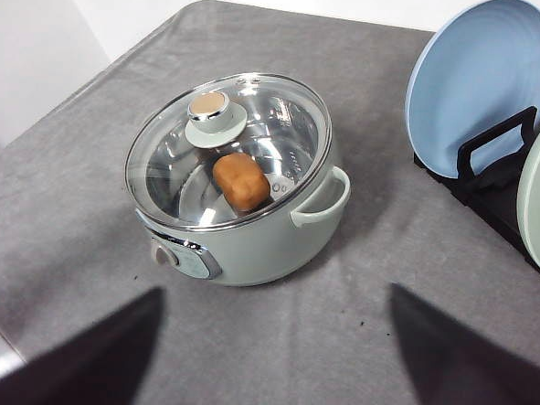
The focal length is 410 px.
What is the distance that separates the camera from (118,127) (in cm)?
77.5

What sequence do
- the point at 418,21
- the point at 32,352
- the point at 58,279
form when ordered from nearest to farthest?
the point at 32,352 → the point at 58,279 → the point at 418,21

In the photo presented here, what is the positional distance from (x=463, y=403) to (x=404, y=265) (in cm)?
40.3

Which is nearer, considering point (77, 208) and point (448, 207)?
point (448, 207)

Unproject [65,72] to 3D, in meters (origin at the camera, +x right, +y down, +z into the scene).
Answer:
(-0.732, -0.464, 1.493)

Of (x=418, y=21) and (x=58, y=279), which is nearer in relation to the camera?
(x=58, y=279)

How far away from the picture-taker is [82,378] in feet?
0.270

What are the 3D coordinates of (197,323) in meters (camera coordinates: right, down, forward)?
(-0.085, 0.142, 0.490)

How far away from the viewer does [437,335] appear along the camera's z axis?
9.4cm

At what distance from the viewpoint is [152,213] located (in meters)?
0.437

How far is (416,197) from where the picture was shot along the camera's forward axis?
52.4cm

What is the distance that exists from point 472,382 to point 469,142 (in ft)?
1.418

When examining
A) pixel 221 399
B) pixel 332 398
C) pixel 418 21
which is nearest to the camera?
pixel 332 398

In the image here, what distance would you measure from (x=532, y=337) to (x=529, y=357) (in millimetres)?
20

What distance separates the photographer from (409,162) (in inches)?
22.10

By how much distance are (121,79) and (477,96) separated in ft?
2.297

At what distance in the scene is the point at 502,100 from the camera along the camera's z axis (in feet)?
1.606

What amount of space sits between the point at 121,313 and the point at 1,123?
5.248 feet

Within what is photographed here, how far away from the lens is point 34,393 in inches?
2.83

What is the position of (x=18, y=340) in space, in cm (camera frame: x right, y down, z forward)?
(-32.2, 17.7, 53.8)

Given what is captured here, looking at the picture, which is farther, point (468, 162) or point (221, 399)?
point (468, 162)

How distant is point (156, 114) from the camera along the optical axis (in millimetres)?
526

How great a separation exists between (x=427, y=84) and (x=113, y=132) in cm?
56.2
